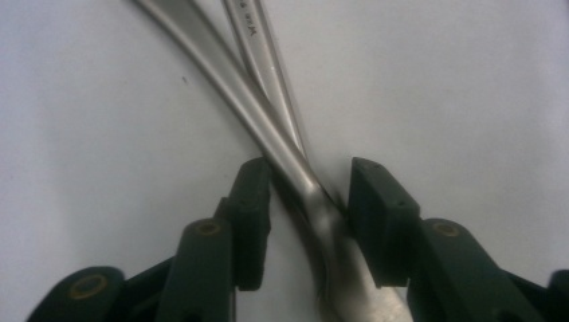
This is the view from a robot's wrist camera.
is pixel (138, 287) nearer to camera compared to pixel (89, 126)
Yes

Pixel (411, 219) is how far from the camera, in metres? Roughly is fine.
0.07 metres

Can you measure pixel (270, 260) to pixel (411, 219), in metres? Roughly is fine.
0.06 metres

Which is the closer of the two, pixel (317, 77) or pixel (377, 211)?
Pixel (377, 211)

